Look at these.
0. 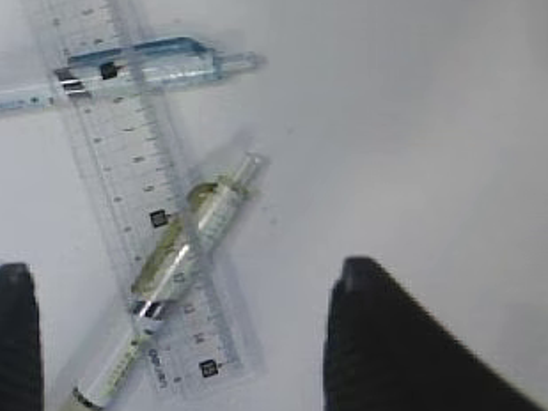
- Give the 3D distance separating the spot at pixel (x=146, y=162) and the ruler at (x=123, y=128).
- About 14 millimetres
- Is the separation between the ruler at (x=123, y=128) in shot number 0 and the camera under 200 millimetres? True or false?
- False
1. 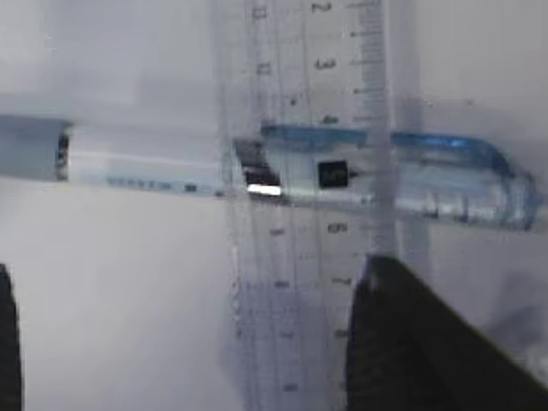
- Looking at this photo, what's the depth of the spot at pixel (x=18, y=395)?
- About 115 millimetres
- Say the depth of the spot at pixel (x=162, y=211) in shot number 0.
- About 288 millimetres
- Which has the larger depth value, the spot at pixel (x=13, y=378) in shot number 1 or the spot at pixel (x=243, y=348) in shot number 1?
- The spot at pixel (x=243, y=348) in shot number 1
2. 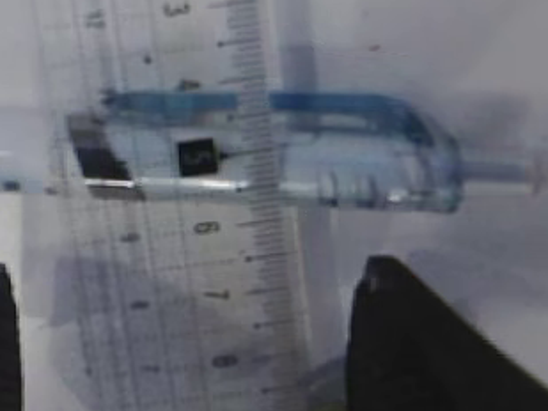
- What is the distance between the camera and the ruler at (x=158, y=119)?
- About 117 millimetres
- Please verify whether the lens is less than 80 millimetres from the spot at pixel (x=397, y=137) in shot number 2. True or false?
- False
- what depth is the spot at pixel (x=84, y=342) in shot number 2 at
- About 133 millimetres
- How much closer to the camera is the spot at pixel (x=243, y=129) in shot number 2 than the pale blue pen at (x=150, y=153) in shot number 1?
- 42 millimetres
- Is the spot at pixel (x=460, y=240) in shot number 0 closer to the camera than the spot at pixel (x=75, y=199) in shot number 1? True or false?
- False
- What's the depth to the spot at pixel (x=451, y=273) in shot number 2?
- About 136 millimetres
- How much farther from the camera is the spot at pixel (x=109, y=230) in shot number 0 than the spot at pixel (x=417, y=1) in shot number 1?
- 129 millimetres
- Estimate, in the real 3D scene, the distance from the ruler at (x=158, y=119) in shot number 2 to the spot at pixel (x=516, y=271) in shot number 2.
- About 59 millimetres
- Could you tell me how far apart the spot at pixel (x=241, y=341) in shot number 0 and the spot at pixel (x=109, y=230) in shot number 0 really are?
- About 57 millimetres
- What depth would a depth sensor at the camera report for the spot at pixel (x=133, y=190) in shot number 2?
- About 118 millimetres
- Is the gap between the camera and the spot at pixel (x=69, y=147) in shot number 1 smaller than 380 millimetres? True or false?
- True
